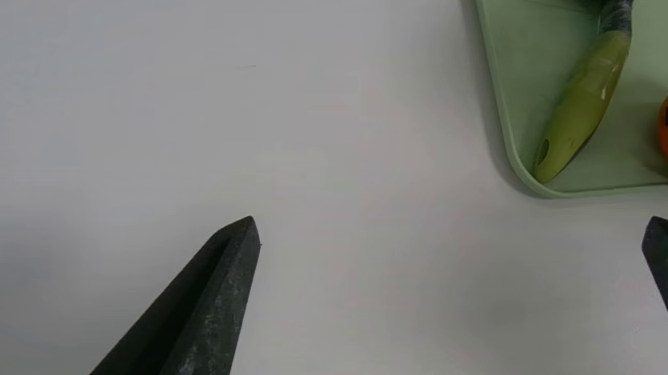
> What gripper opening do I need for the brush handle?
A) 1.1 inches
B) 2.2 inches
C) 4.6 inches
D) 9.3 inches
A
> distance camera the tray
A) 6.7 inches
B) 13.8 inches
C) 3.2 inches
B
